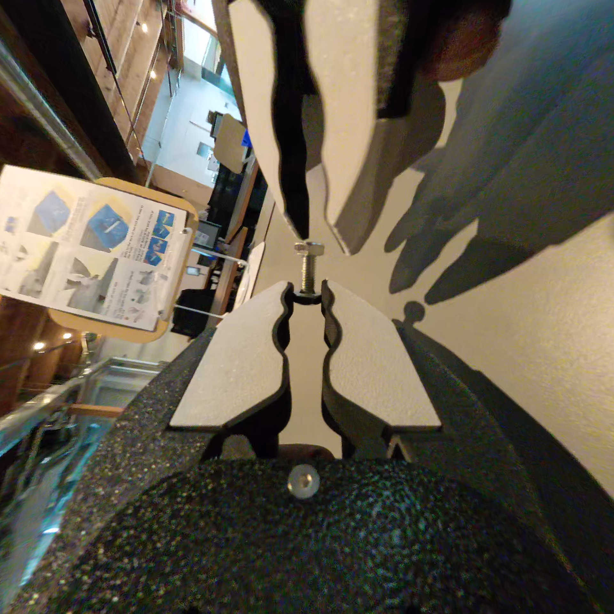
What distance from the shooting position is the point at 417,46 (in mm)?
65

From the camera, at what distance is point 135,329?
567 millimetres

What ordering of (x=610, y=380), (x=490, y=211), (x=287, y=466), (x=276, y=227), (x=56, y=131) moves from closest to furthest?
(x=287, y=466), (x=610, y=380), (x=490, y=211), (x=276, y=227), (x=56, y=131)

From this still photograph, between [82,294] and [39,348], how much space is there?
6149mm

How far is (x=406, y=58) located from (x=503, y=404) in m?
0.113

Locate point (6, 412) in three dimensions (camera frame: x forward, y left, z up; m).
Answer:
(4.233, 4.937, -1.731)

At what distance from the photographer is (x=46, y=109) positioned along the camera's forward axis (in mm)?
2605

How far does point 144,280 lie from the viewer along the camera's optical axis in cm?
57.3

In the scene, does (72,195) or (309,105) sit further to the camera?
(72,195)

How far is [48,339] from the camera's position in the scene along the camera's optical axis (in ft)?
16.401

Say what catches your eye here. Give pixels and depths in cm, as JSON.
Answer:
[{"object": "board", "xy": [90, 252], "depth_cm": 55.7}, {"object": "nut", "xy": [307, 298], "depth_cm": 12.1}, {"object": "beige table", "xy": [498, 365], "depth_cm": 9.9}]

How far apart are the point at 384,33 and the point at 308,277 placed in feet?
0.268

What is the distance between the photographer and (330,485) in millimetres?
50

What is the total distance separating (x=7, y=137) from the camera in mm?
2987

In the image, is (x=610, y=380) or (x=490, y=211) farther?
(x=490, y=211)

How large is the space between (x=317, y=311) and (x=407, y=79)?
7.55 inches

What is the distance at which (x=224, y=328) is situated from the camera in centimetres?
9.5

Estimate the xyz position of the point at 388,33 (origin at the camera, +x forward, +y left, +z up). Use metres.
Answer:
(0.064, -0.020, 0.067)
